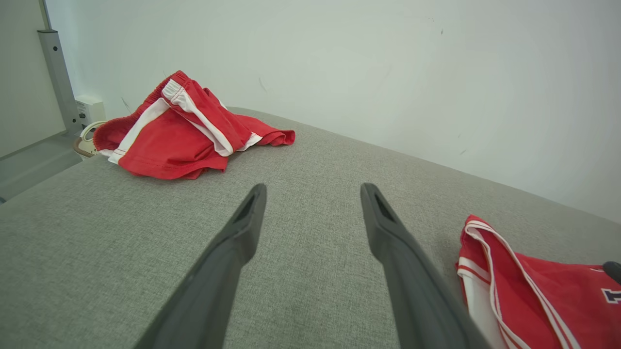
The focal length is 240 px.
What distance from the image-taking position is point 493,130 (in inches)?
21.70

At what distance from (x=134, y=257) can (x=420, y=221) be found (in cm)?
27.3

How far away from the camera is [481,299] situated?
18.2 cm

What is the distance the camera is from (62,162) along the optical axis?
0.707 meters

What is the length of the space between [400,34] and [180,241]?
55.7cm

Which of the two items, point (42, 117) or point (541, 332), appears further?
point (42, 117)

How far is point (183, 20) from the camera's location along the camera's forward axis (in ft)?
1.904

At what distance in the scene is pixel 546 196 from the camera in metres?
0.590

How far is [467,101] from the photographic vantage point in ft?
1.754

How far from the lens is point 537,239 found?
287mm

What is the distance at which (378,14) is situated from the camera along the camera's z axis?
0.500 m

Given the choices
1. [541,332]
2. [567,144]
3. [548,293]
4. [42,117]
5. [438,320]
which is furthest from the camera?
[42,117]

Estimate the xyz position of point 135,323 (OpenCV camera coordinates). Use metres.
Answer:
(-0.111, 0.101, 0.146)

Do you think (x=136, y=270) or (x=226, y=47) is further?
(x=226, y=47)

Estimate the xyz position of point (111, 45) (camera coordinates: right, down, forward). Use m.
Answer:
(-0.556, -0.343, 0.645)

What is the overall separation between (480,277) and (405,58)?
18.71 inches

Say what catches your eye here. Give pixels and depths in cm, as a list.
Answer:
- jersey [524,286]: 18.8 cm
- shorts [174,140]: 25.8 cm

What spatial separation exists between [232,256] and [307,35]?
573 millimetres
